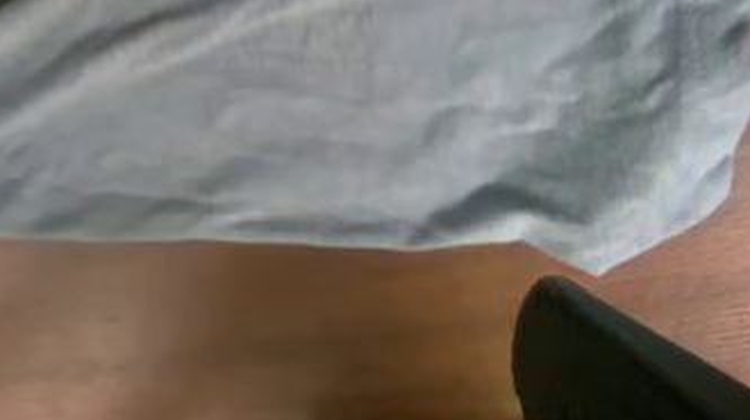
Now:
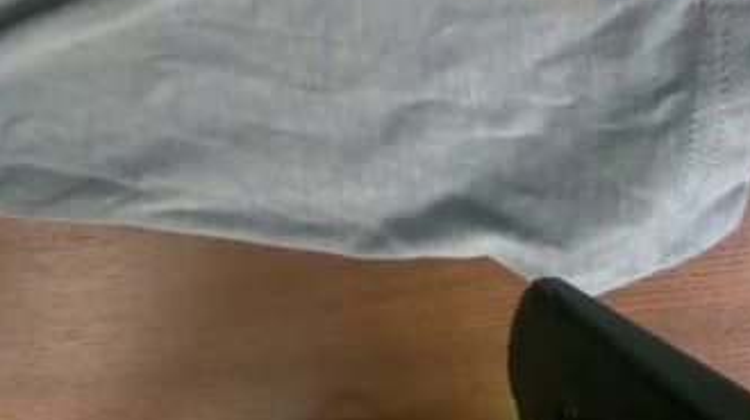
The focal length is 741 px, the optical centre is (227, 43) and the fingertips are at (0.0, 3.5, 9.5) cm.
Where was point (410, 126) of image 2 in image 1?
[445, 129]
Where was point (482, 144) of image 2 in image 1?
[507, 140]
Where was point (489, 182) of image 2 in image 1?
[516, 172]
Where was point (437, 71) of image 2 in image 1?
[464, 80]
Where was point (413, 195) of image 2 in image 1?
[453, 189]
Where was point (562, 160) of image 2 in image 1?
[575, 147]
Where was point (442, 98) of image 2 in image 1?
[470, 103]
